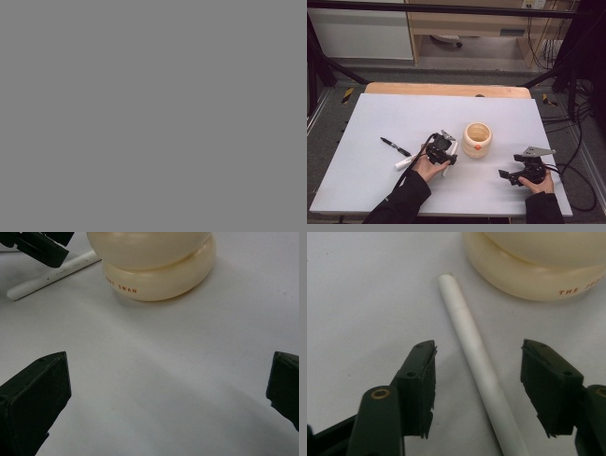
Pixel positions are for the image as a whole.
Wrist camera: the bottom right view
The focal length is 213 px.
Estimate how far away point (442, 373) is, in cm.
12.9
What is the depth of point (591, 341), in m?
0.137
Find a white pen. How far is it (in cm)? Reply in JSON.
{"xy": [477, 363], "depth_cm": 12.4}
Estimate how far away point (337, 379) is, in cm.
12.6
